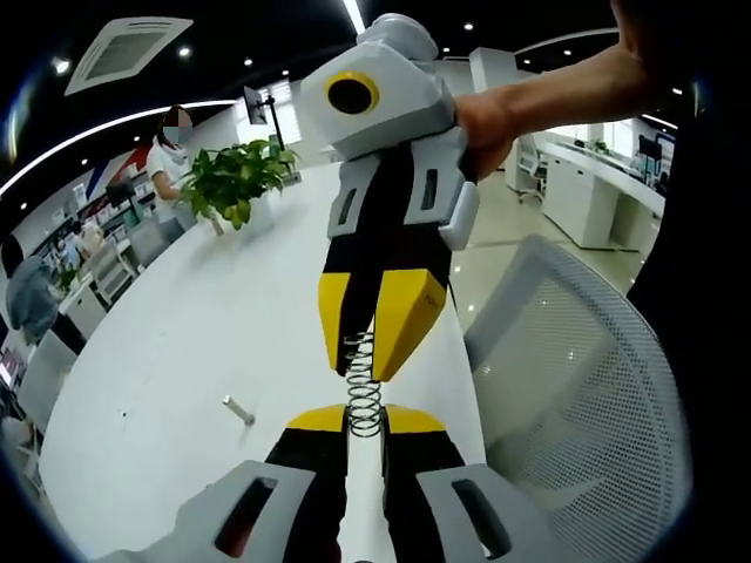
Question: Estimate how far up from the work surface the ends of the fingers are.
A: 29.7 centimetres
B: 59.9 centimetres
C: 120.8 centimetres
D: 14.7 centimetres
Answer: D

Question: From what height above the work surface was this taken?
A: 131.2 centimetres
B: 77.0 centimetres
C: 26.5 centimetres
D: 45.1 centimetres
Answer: C

